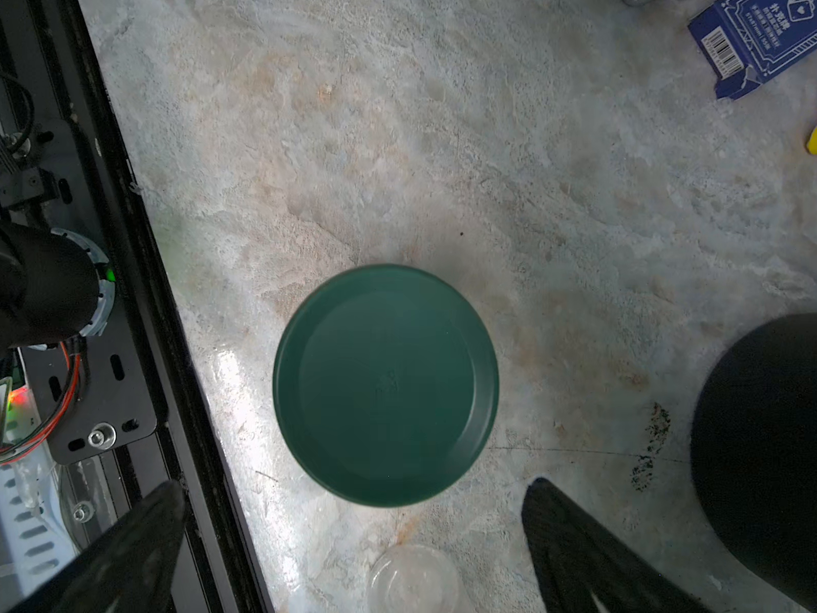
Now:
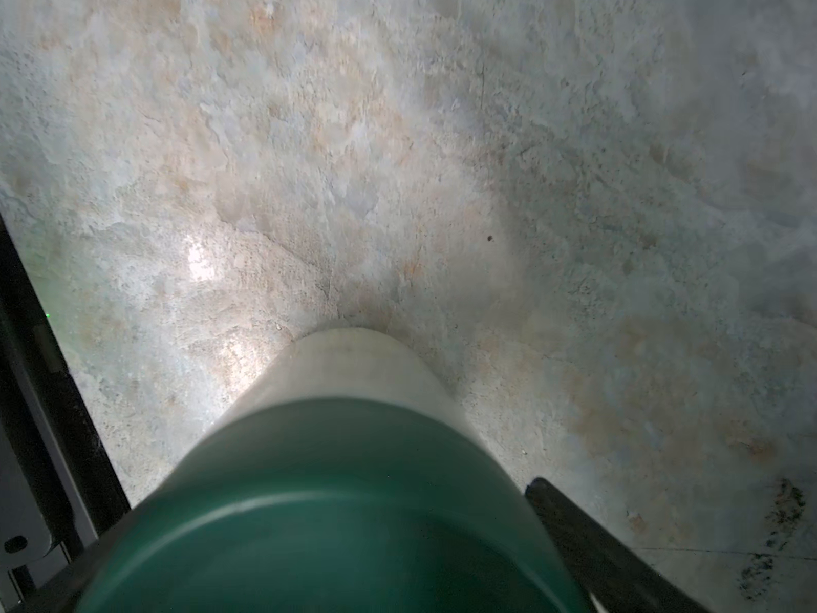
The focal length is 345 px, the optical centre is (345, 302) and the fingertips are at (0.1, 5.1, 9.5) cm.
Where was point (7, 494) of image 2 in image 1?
[129, 389]
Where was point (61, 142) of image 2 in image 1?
[189, 158]
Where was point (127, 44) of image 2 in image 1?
[239, 102]
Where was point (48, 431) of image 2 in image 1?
[157, 349]
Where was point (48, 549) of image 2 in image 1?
[151, 431]
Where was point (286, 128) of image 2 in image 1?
[336, 158]
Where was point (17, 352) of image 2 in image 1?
[142, 292]
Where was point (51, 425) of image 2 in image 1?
[160, 345]
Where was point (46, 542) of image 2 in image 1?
[152, 424]
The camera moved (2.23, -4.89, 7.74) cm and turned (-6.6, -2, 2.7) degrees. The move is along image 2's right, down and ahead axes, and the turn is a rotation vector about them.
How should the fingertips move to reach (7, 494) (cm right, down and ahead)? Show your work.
In image 1: (129, 389)
Lens distortion: small
Corrected for the turn = (129, 389) rotated by (6.6, 2, -2.7) degrees = (153, 356)
Disparity in x = 153 - 7 = 146 px
Pixels from centre = 153 - 345 = -192 px
Depth = (focal length * move right - pixels from centre * move ahead) / disparity = (345 * 2.23 - (-192) * 7.74) / 146 = (769.35 - (-1486.08)) / 146 = 2255.43 / 146 = 15.4 cm
Right of the camera: about -15.2 cm
Down from the camera: about 8.0 cm
Offset = (right, down, depth) - fingertips = (-15.2, 8.0, 15.4) - (0.1, 5.1, 9.5) = (-15.3, 2.9, 5.9) cm
Would closing now pinch that exact spot? no
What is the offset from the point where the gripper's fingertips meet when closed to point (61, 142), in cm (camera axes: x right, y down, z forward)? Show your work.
In image 1: (189, 158)
Lens distortion: small
Corrected for the turn = (189, 158) rotated by (6.6, 2, -2.7) degrees = (187, 119)
Disparity in x = 187 - 61 = 126 px
Pixels from centre = 187 - 345 = -158 px
Depth = (focal length * move right - pixels from centre * move ahead) / disparity = (345 * 2.23 - (-158) * 7.74) / 126 = (769.35 - (-1222.92)) / 126 = 1992.27 / 126 = 15.8 cm
Right of the camera: about -13.1 cm
Down from the camera: about -6.8 cm
Offset = (right, down, depth) - fingertips = (-13.1, -6.8, 15.8) - (0.1, 5.1, 9.5) = (-13.2, -11.9, 6.3) cm
Would closing now pinch that exact spot? no
